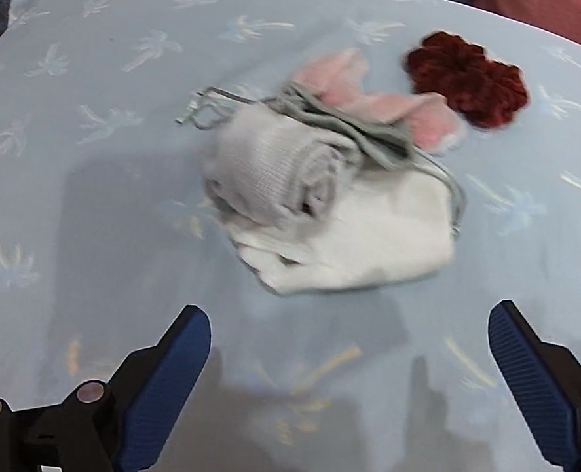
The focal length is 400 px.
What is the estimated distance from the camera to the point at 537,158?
0.755 feet

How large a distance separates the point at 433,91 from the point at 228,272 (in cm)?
17.3

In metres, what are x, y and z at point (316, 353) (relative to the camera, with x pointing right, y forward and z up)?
(0.010, 0.169, -0.051)

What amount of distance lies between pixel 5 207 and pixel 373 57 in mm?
264

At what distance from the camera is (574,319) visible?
0.576 ft

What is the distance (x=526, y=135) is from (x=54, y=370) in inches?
12.40

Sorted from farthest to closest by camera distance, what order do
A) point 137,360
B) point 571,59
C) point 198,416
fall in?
point 571,59 > point 198,416 > point 137,360

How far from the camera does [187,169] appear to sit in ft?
0.692

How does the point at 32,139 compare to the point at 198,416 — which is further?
the point at 32,139

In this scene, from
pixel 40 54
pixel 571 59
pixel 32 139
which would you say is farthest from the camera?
pixel 571 59

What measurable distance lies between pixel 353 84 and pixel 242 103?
0.072 m

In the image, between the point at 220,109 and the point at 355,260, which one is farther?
the point at 220,109

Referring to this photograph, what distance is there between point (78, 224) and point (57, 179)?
0.038m

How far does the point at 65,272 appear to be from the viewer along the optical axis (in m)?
0.180

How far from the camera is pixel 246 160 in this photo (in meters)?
0.156

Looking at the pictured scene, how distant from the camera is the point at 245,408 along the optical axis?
0.156 m

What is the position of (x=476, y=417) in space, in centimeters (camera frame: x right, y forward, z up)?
(7.9, 15.3, -8.4)

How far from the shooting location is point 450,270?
0.620ft

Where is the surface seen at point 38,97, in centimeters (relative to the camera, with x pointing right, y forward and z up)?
(-18.8, 24.0, 9.3)

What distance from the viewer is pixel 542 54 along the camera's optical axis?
0.974 feet

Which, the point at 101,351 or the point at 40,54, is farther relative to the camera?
the point at 40,54

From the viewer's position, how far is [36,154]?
21.5 centimetres

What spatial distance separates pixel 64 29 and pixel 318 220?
29.4 cm
